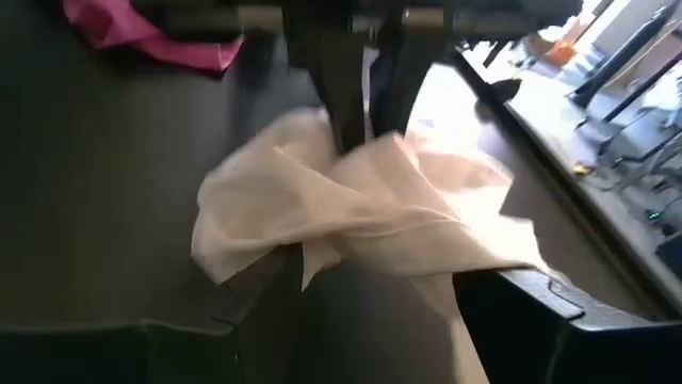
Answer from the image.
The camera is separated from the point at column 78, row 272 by 187 mm.
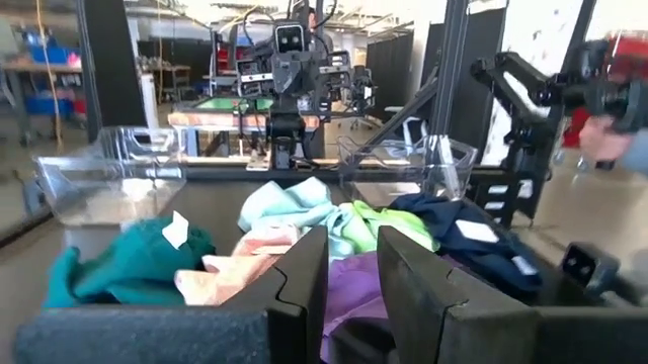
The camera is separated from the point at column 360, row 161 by 719 mm.
